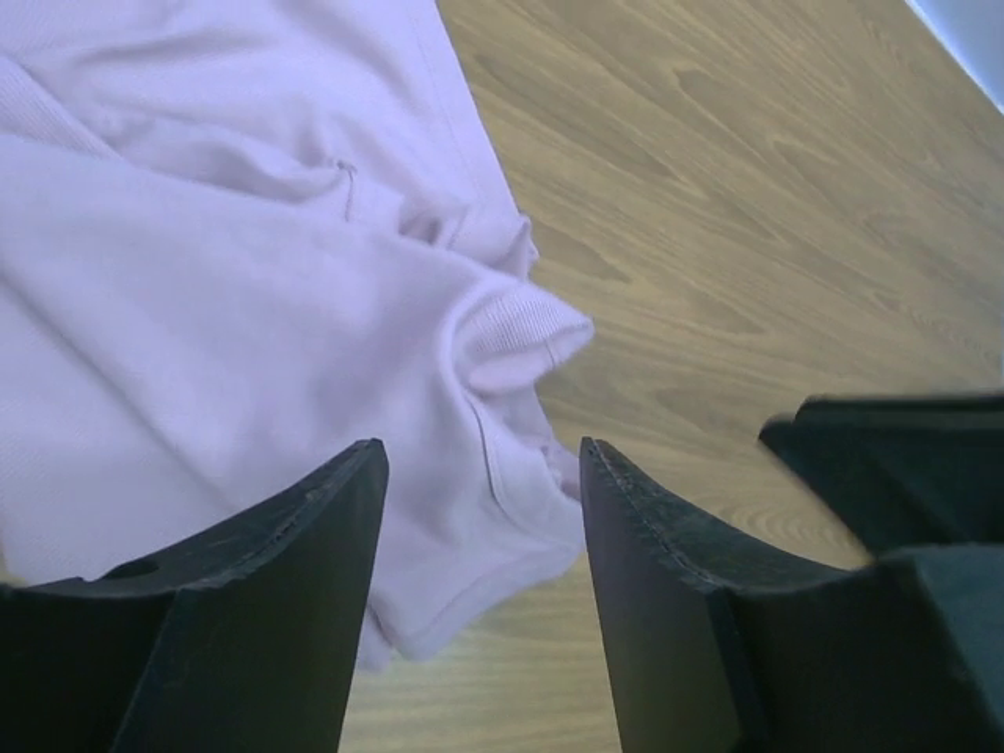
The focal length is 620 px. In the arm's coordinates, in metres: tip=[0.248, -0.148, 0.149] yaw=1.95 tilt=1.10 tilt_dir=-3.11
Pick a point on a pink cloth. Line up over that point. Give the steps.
Pink cloth: pixel (267, 250)
Where the gripper would land: (316, 451)
Offset right in the picture ≈ -0.032 m
Offset up in the picture ≈ 0.072 m
Picture right, in the arm's axes = (cos(yaw), sin(yaw)) = (cos(1.95), sin(1.95)) = (-0.370, 0.929)
Picture up, in the arm's axes = (-sin(yaw), cos(yaw)) = (-0.929, -0.370)
Move = offset right * picture right + offset up * picture up = -0.032 * (-0.370, 0.929) + 0.072 * (-0.929, -0.370) = (-0.055, -0.056) m
Goal = tip + move = (0.248, -0.148) + (-0.055, -0.056) = (0.193, -0.204) m
Length of the move = sqrt((-0.055)^2 + (-0.056)^2) = 0.078 m
Already lined up (within 0.02 m)? 0.078 >= 0.02, so no
